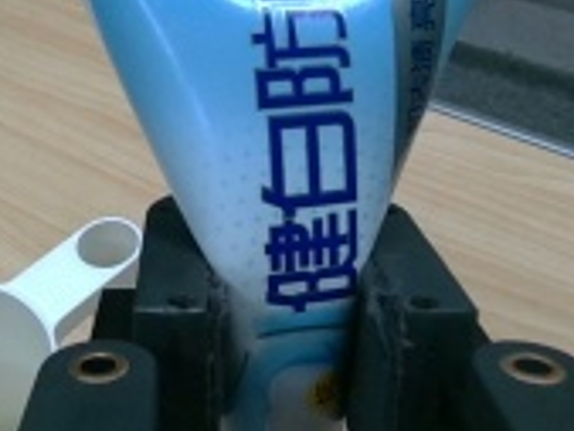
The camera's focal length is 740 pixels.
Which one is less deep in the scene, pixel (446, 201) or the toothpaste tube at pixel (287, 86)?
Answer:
The toothpaste tube at pixel (287, 86).
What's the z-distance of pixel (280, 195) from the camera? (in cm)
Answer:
Around 8.2 centimeters.
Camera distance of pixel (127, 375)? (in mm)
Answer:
Around 68 millimeters.
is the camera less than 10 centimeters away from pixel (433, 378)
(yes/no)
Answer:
Yes.
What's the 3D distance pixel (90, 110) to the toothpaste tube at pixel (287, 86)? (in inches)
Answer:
Around 14.5 inches.
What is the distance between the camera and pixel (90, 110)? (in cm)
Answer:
Around 42.4 centimeters.
